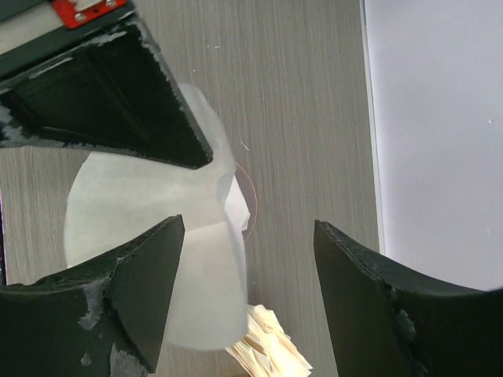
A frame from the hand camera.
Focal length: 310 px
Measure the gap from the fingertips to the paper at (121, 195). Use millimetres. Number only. 64
